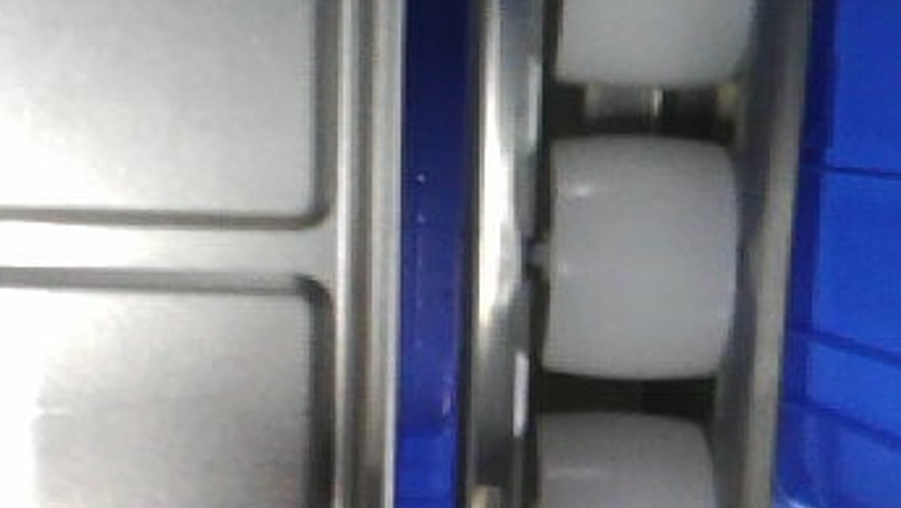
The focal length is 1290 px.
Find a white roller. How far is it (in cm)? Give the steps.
Location: (640, 252)
Edges: (637, 379), (645, 138)
Apparent size = √((645 - 637)² + (379 - 138)²) = 241 px
Physical size ≈ 3.1 cm
Distance from the camera = focal length · physical size / apparent size = 1290 · 3.1 / 241 = 16.6 cm
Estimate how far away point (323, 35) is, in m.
0.157
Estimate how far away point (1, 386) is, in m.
0.167
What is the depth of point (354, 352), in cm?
16.3
